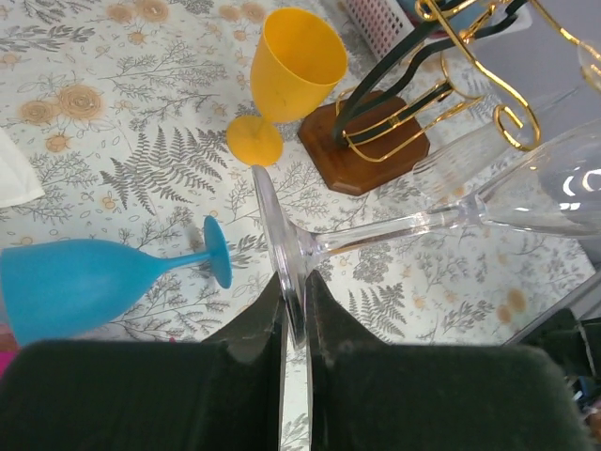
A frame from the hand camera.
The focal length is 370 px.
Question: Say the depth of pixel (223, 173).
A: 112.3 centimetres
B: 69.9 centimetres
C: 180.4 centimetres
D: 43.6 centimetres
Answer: D

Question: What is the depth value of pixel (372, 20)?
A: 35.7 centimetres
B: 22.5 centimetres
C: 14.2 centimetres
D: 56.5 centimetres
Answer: D

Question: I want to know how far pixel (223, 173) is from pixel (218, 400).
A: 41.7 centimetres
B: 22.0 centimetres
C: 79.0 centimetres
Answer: A

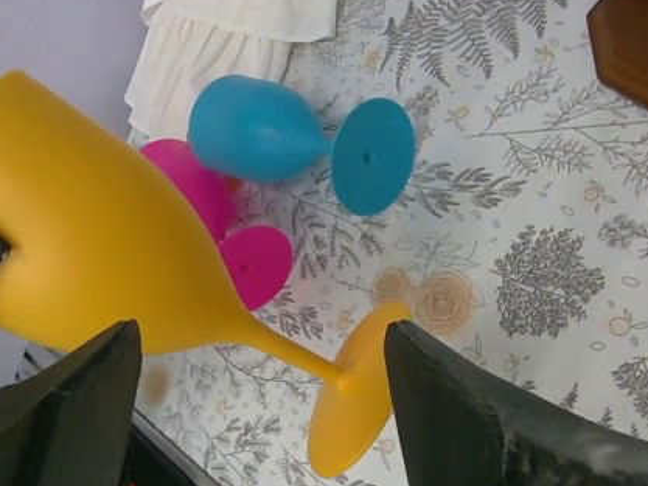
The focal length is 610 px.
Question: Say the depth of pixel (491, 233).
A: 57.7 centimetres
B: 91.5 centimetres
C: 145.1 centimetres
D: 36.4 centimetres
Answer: D

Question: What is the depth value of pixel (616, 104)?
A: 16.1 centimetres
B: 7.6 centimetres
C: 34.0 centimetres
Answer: C

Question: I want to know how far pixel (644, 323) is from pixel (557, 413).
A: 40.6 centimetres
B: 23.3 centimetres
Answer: B

